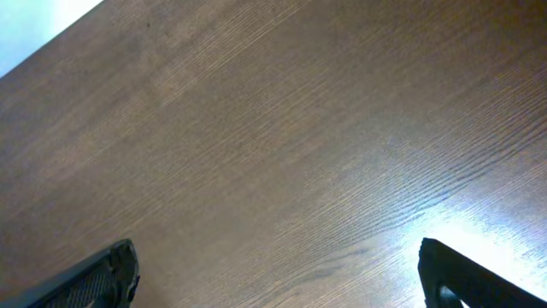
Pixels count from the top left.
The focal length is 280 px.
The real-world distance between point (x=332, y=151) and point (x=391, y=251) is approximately 13.5 cm.
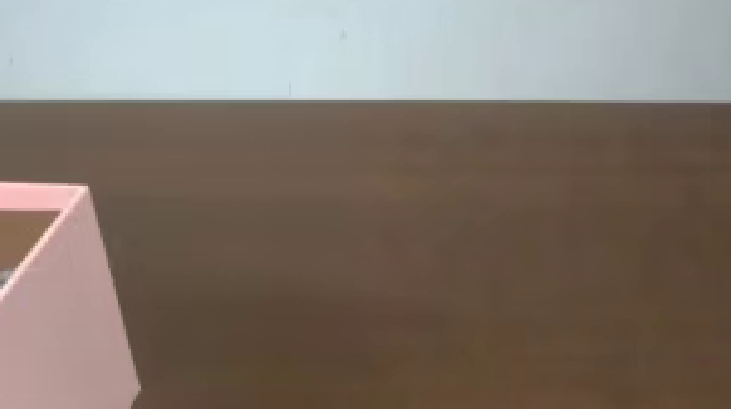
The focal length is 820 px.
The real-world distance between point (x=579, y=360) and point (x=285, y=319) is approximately 14.1 cm.
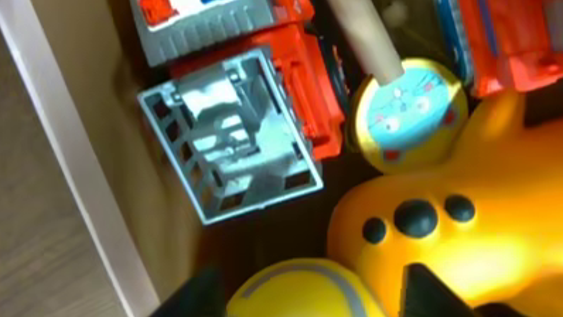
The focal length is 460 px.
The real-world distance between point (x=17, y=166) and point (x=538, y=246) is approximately 23.6 cm.
